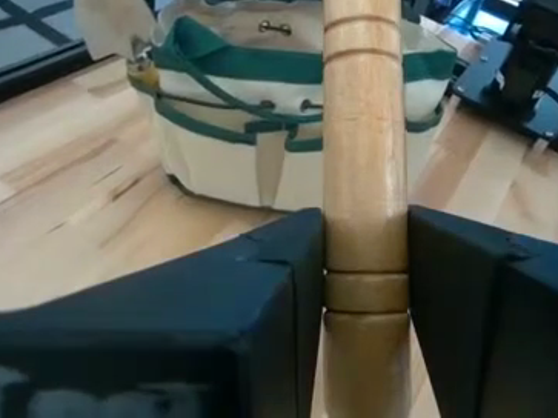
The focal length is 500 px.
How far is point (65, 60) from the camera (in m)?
0.466
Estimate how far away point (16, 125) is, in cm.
40.7
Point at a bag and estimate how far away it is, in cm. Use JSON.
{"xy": [232, 97], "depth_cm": 30.8}
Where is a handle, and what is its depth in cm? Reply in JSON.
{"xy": [365, 186], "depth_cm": 10.0}
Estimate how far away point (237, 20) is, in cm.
34.5
